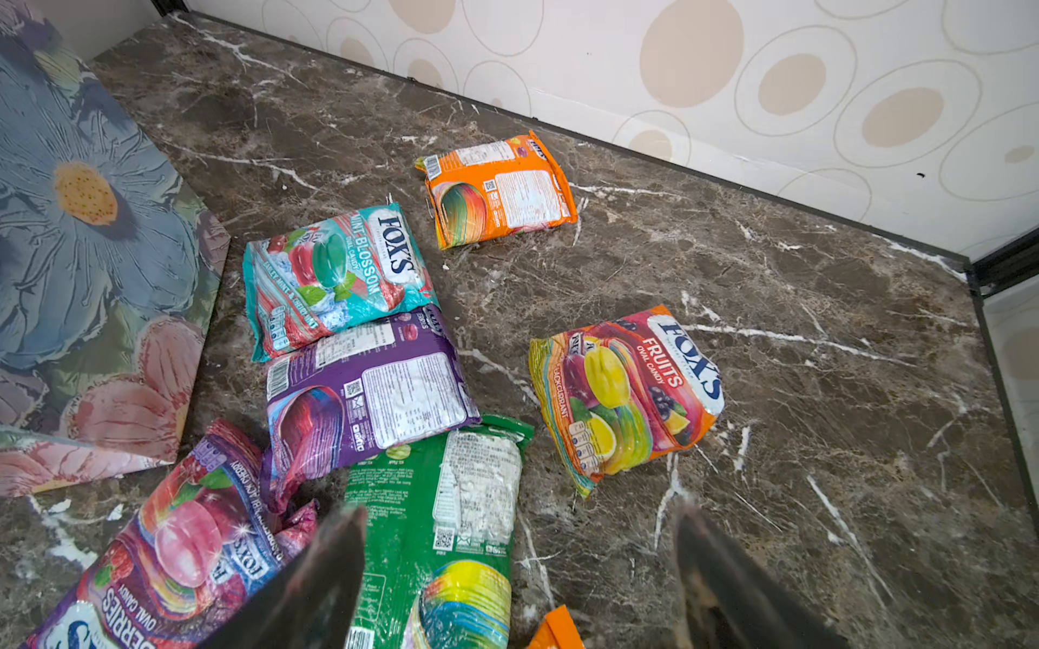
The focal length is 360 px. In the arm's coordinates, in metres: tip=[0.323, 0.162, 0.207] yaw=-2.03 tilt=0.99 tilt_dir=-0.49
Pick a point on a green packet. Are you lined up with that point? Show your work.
Green packet: at (438, 490)
Where the gripper would land if it went straight down: (502, 538)
Error right in the image ≈ -0.042 m
Error up in the image ≈ 0.027 m
Image right, in the arm's axes = (cos(yaw), sin(yaw)) = (cos(-2.03), sin(-2.03)) = (-0.443, -0.896)
Image up, in the arm's axes = (-sin(yaw), cos(yaw)) = (0.896, -0.443)
Move = error right * image right + error up * image up = -0.042 * (-0.443, -0.896) + 0.027 * (0.896, -0.443) = (0.043, 0.026) m
New position = tip + move = (0.323, 0.162) + (0.043, 0.026) = (0.366, 0.188) m
Distance to move = sqrt(0.043^2 + 0.026^2) = 0.050 m
Lined up (within 0.02 m)? 0.050 >= 0.02, so no
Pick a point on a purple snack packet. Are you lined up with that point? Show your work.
Purple snack packet: at (369, 390)
Where the gripper would land if it went straight down: (502, 538)
Error right in the image ≈ -0.094 m
Error up in the image ≈ 0.085 m
Image right, in the arm's axes = (cos(yaw), sin(yaw)) = (cos(-2.03), sin(-2.03)) = (-0.443, -0.896)
Image up, in the arm's axes = (-sin(yaw), cos(yaw)) = (0.896, -0.443)
Move = error right * image right + error up * image up = -0.094 * (-0.443, -0.896) + 0.085 * (0.896, -0.443) = (0.118, 0.047) m
New position = tip + move = (0.323, 0.162) + (0.118, 0.047) = (0.441, 0.209) m
Distance to move = sqrt(0.118^2 + 0.047^2) = 0.127 m
Lined up (within 0.02 m)? 0.127 >= 0.02, so no
